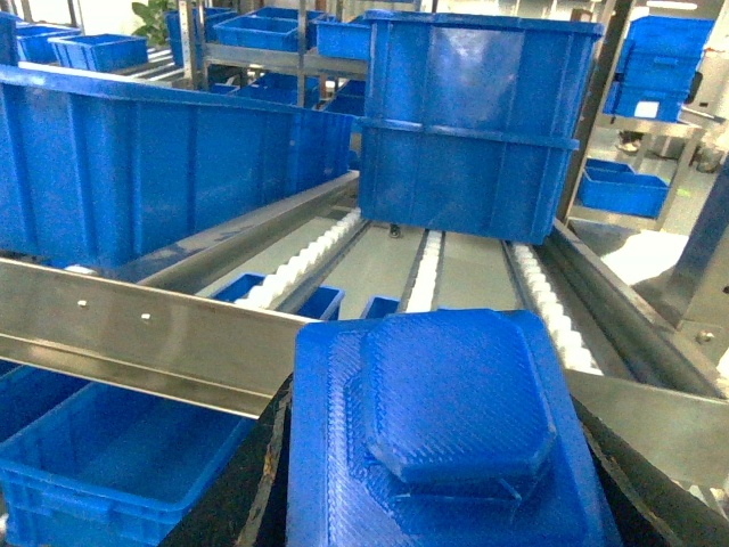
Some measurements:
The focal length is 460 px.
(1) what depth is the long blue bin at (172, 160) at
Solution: 47.7 cm.
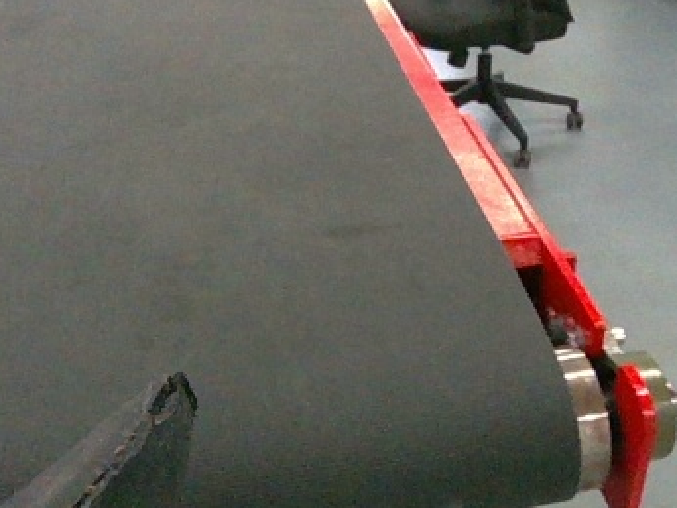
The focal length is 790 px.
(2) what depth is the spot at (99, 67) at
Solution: 89.2 cm.
